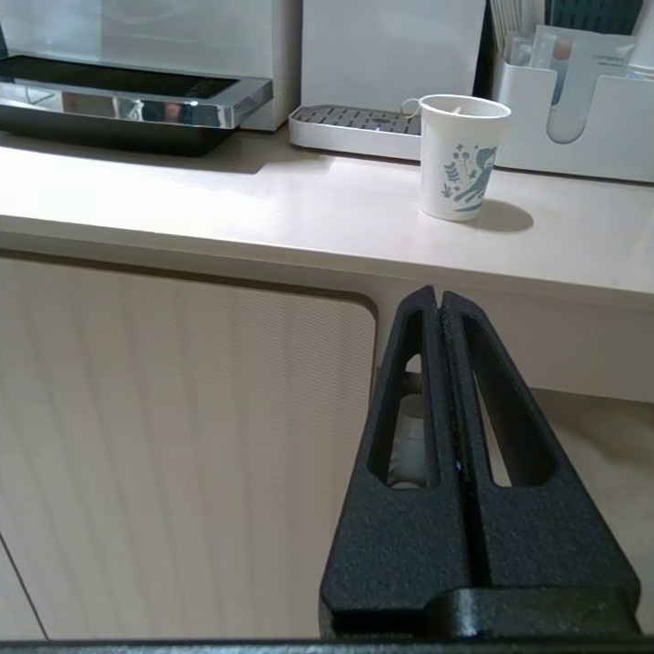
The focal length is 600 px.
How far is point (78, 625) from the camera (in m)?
0.771
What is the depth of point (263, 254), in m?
0.446
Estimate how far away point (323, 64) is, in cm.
66.1
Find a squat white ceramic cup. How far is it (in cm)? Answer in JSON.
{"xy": [465, 121], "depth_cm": 45.6}
